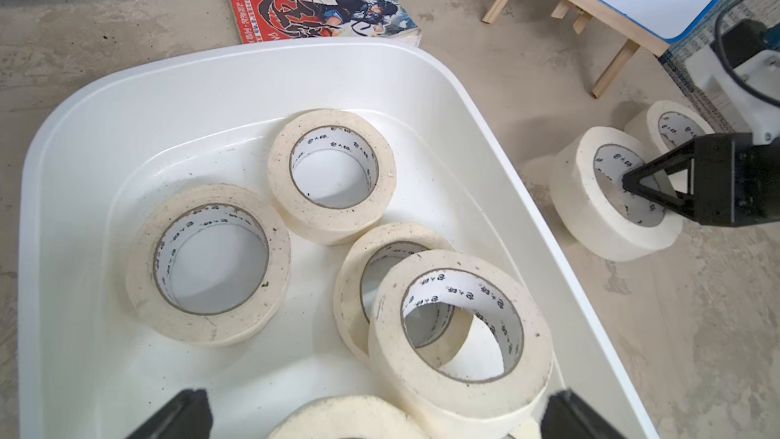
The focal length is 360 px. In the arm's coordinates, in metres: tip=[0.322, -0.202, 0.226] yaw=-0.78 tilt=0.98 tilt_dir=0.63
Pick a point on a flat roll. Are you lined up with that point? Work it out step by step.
Flat roll: at (345, 427)
Going straight down, the gripper lands at: (338, 409)
Offset right in the image ≈ 0.004 m
Offset up in the image ≈ -0.007 m
Image right, in the arm's axes = (cos(yaw), sin(yaw)) = (cos(-0.78), sin(-0.78)) = (0.711, -0.703)
Image up, in the arm's axes = (-sin(yaw), cos(yaw)) = (0.703, 0.711)
Move = offset right × image right + offset up × image up = 0.004 × (0.711, -0.703) + (-0.007) × (0.703, 0.711) = (-0.002, -0.008) m
Target = tip + move = (0.322, -0.202) + (-0.002, -0.008) = (0.320, -0.210) m
Length of the move = √((-0.002)² + (-0.008)²) = 0.008 m
Lined up (within 0.02 m)? 0.008 < 0.02, so yes
